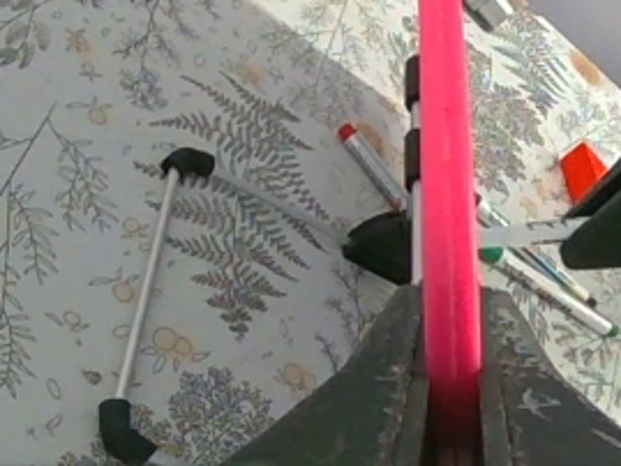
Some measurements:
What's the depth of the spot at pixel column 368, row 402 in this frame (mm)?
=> 98 mm, roughly.
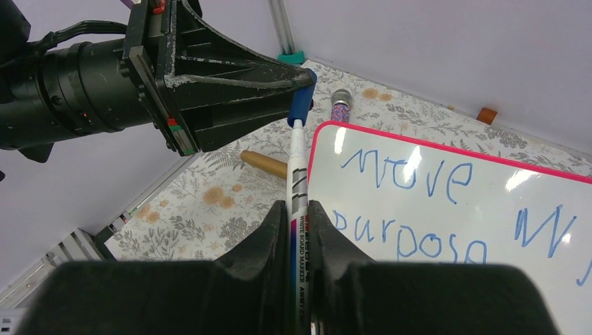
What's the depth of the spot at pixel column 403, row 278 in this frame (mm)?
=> 33 mm, roughly.
